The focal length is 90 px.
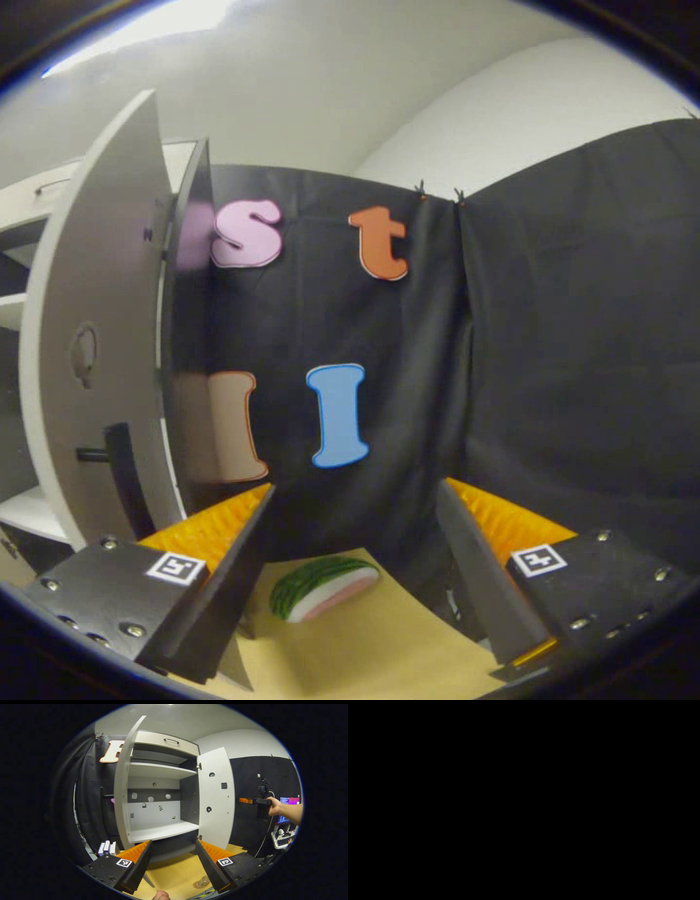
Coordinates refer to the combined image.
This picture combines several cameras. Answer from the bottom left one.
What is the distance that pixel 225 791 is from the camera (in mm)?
403

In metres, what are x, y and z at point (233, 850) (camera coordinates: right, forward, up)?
(0.558, 0.547, -0.495)

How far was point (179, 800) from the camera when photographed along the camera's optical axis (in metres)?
0.807

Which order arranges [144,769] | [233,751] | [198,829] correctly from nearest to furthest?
[144,769]
[198,829]
[233,751]

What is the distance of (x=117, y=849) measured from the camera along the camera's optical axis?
0.458 metres

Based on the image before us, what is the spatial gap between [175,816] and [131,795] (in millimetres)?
443

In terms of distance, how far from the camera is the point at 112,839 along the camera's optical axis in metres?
0.554

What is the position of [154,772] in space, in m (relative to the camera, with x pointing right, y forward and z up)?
(-0.131, 0.560, 0.245)

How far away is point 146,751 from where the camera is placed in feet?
1.549

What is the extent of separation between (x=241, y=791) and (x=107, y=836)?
179.3 centimetres

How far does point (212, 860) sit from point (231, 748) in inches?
94.48

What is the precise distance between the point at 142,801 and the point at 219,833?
0.588m

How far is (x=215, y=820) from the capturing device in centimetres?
46.6

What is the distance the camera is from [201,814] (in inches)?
22.26

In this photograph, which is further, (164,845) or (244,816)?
(244,816)

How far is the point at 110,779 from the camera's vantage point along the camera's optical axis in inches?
20.76

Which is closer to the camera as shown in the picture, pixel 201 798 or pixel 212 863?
pixel 212 863
